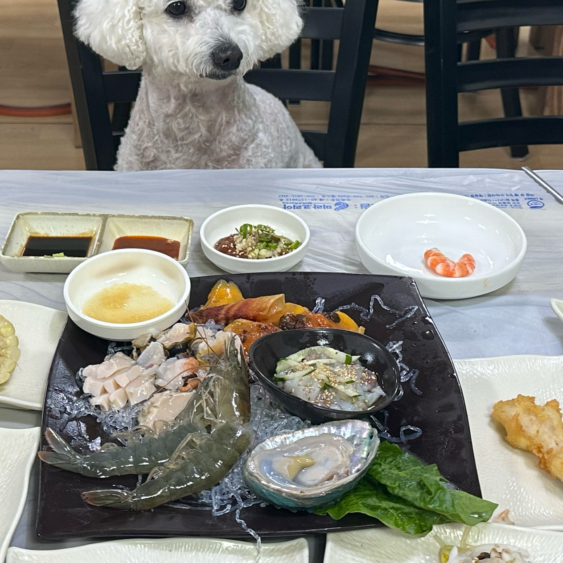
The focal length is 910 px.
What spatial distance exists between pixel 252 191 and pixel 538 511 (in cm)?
66

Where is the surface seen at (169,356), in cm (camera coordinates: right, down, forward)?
(-13, 8, 102)

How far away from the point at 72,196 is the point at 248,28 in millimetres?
527

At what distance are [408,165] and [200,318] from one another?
2004 mm

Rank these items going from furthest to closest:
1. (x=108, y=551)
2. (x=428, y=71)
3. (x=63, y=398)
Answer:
(x=428, y=71) > (x=63, y=398) > (x=108, y=551)

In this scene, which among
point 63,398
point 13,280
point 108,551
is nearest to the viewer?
point 108,551

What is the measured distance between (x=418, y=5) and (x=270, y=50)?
101 inches

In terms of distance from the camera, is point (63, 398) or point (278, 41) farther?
point (278, 41)

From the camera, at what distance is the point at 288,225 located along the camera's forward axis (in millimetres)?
1266

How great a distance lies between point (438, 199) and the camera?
1.31 metres

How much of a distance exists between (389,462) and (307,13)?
1051mm

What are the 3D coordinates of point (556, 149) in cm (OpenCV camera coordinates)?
(92, -45, 308)

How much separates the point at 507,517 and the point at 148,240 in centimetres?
60

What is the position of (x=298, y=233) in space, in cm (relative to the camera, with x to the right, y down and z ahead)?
(2, -7, 125)

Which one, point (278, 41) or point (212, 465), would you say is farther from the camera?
point (278, 41)

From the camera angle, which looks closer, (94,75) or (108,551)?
(108,551)

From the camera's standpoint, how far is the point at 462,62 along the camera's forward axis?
65.2 inches

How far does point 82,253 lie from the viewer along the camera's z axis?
1215mm

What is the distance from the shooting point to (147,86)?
170 cm

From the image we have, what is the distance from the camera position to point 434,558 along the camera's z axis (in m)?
0.83

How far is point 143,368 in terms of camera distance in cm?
100

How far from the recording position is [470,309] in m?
1.16

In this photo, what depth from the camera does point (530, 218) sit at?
4.34ft
